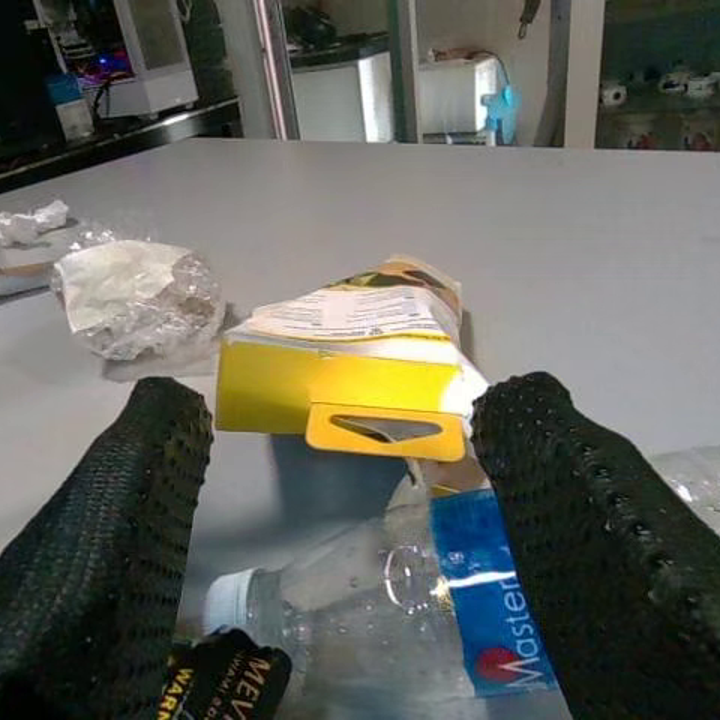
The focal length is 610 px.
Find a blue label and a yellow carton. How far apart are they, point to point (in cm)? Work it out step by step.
Blue label: pixel (504, 653), depth ≈ 13.9 cm
Yellow carton: pixel (354, 366), depth ≈ 20.0 cm
Gap in the image plane ≈ 7.1 cm
Depth gap = 20.0 − 13.9 = 6.1 cm
Distance = √(gap in the image plane² + depth gap²) = √(7.1² + 6.1²) = 9.4 cm
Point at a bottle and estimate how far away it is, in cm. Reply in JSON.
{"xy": [401, 621], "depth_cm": 15.2}
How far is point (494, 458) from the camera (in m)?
0.10
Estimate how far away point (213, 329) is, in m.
0.36
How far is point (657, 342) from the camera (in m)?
0.27
